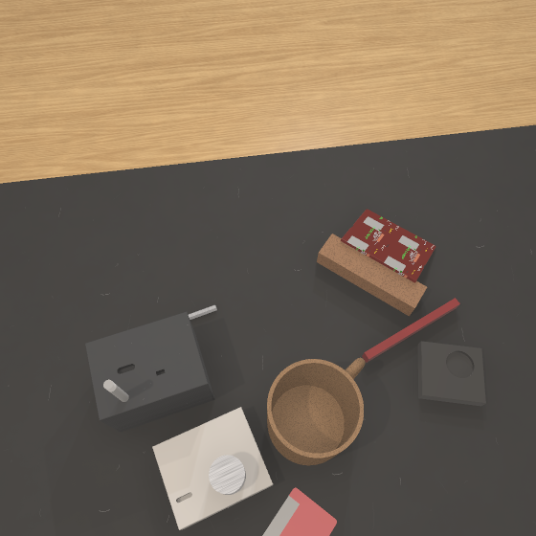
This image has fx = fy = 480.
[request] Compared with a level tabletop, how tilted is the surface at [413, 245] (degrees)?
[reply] 20
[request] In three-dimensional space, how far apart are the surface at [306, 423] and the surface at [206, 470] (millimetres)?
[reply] 120
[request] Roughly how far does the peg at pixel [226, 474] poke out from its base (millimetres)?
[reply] 29
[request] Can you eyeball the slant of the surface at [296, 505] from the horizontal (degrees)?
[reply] 0
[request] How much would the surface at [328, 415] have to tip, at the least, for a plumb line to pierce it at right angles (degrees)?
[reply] 0
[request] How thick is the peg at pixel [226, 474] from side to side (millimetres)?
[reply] 34
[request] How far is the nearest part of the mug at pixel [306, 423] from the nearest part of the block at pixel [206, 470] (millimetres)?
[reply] 17
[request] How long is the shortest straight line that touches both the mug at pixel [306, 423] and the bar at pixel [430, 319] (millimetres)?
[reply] 28
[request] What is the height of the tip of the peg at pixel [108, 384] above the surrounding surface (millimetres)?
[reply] 56
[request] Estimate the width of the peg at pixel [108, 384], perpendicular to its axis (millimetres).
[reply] 8
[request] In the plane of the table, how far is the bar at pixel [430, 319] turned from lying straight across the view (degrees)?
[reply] 30
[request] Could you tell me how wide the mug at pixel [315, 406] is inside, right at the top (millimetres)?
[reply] 83
